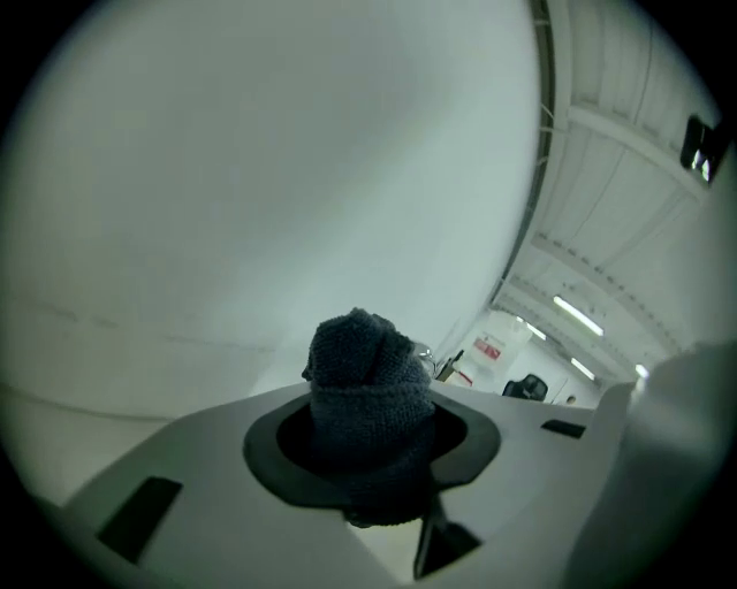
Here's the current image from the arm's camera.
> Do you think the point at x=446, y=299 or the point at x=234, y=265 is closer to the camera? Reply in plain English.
Looking at the point at x=446, y=299 and the point at x=234, y=265, the camera sits closer to the point at x=234, y=265.
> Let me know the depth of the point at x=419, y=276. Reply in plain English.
In camera coordinates, the point at x=419, y=276 has a depth of 317 mm.
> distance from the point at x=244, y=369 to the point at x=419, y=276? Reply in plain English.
Straight-line distance, the point at x=244, y=369 to the point at x=419, y=276: 303 mm.
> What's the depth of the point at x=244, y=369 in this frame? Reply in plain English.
The point at x=244, y=369 lies at roughly 156 mm from the camera.
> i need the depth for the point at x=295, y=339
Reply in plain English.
The point at x=295, y=339 sits 183 mm from the camera.
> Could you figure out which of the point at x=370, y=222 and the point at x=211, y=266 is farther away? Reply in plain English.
Between the point at x=370, y=222 and the point at x=211, y=266, the object deeper in the scene is the point at x=370, y=222.
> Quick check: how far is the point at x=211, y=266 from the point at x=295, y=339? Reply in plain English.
The point at x=211, y=266 and the point at x=295, y=339 are 116 mm apart.
